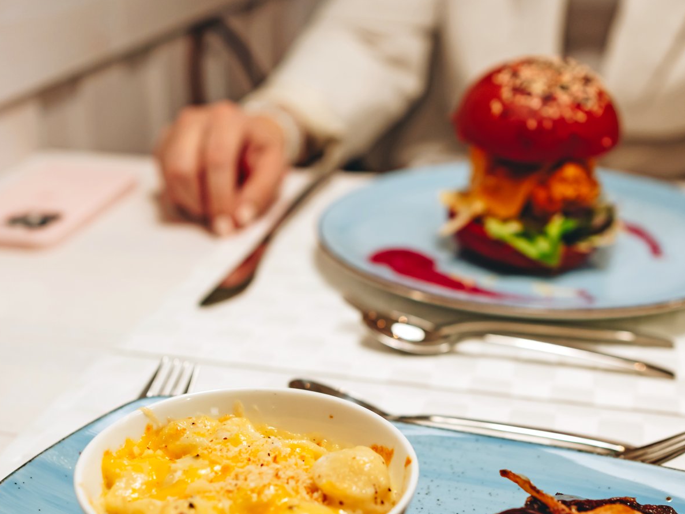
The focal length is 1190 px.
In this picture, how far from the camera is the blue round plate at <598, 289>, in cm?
Looks like 69.5 centimeters.
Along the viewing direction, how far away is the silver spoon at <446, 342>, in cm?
Roughly 62.4 centimeters.
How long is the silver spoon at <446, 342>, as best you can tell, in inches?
I'd put the silver spoon at <446, 342> at 6.4 inches.
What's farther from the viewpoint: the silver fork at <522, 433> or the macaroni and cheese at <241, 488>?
I think the silver fork.
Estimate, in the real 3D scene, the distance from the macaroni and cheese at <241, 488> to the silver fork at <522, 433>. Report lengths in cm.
15.5 centimeters or so.
